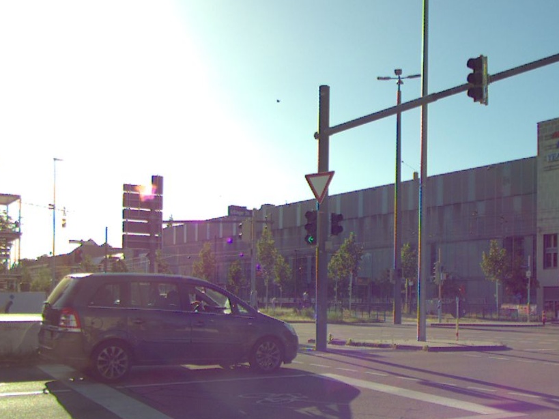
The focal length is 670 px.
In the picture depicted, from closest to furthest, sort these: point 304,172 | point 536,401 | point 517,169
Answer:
point 536,401 < point 304,172 < point 517,169

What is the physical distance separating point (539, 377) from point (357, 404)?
449 centimetres

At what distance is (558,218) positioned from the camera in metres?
71.5

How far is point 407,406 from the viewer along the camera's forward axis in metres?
8.00

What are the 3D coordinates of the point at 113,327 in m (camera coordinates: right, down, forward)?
(-2.50, 1.71, 10.01)

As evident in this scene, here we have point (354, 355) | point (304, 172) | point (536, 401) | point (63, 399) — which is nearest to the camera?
point (63, 399)

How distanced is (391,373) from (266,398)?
11.6ft

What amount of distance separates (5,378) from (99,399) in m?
2.36

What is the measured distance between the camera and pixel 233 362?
39.0 feet

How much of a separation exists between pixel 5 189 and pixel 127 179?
61.9 feet

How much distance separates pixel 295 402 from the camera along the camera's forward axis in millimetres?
8278

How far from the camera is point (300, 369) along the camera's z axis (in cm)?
1120

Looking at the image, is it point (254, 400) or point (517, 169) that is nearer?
point (254, 400)

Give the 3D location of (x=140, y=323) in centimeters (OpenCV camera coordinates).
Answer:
(-215, 169, 1024)

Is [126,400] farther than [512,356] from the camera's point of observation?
No

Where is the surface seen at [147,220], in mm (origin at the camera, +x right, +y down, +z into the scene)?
(-6419, 532, 33009)

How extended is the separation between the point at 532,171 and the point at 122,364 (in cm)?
7116

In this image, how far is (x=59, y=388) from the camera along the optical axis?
8.89 metres

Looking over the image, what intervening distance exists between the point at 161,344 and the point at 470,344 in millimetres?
9812

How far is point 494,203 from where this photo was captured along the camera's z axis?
78.8 m

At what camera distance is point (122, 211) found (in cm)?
3286

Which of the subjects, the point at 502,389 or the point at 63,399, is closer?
the point at 63,399

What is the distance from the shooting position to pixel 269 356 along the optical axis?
42.9 feet
